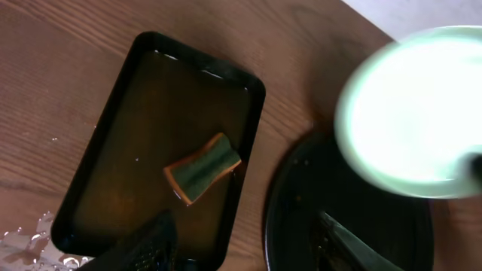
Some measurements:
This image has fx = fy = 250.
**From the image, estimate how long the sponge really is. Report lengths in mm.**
Approx. 94 mm.

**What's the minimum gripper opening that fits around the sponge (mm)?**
Approx. 48 mm.

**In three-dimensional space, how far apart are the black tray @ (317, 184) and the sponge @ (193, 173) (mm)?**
Approx. 211 mm.

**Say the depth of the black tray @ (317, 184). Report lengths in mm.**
Approx. 408 mm.

